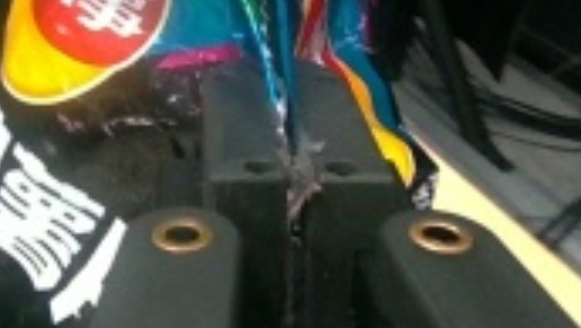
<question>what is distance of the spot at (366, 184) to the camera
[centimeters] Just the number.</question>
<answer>8.0</answer>
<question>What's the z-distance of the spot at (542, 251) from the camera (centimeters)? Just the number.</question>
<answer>53.6</answer>
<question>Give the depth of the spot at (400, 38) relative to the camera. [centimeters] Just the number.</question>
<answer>162.4</answer>
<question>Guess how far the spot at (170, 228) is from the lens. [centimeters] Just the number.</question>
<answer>7.2</answer>
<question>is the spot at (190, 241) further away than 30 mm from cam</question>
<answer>Yep.</answer>
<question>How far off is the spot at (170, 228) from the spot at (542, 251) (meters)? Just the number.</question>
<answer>0.501</answer>
